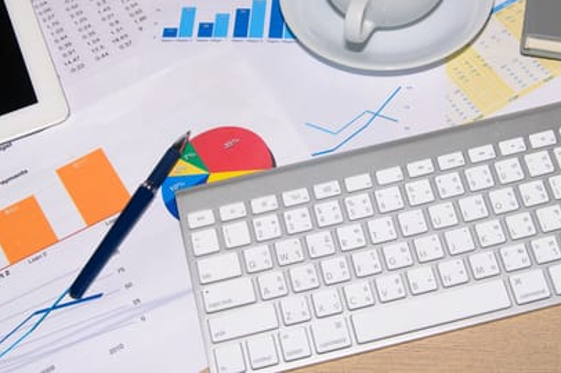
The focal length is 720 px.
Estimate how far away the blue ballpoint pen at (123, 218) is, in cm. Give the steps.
Edge pixels: (189, 132), (71, 298)
Physical size across the line of sight ≈ 17.4 cm
Size in the image = √((189 - 71)² + (298 - 132)²) = 204 px
Depth = focal length × physical size / size in the image = 720 × 17.4 / 204 = 61.4 cm
